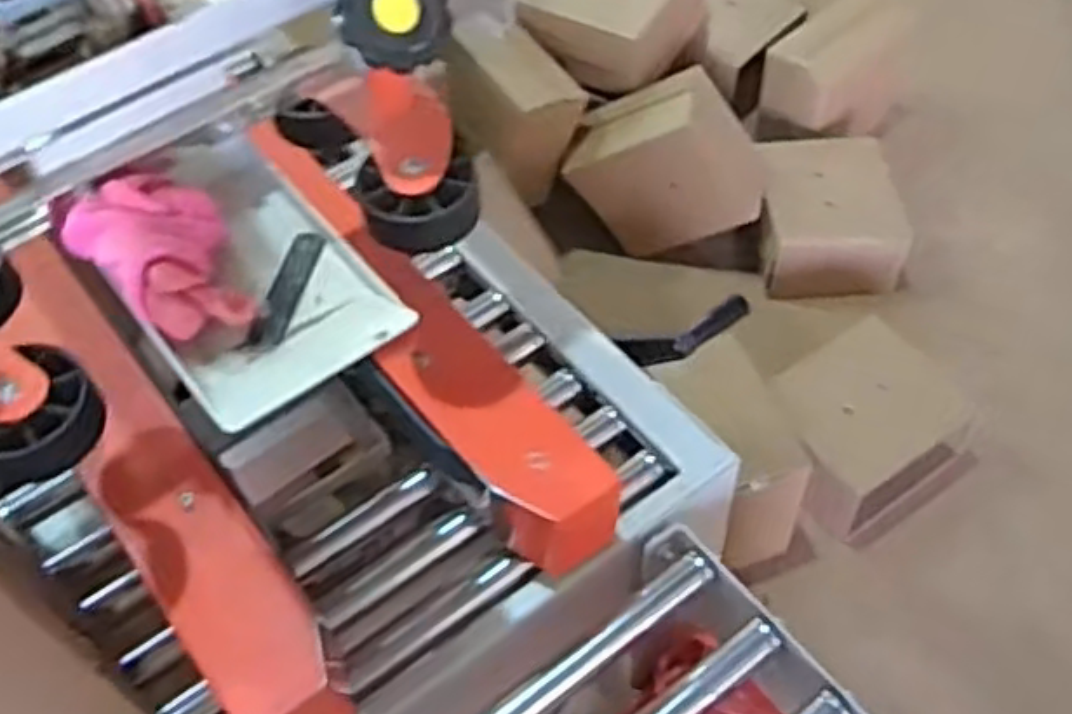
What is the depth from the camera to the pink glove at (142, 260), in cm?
59.3
